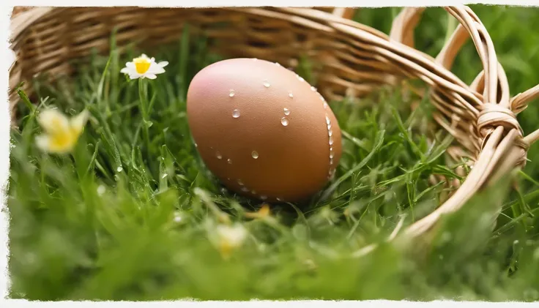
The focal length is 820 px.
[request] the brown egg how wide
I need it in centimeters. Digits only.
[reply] 4.7
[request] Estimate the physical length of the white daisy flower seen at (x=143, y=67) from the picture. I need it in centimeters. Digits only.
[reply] 1.9
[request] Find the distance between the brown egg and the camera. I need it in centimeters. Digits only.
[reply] 28.7
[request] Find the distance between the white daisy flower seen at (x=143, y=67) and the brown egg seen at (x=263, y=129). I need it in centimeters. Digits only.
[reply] 6.5
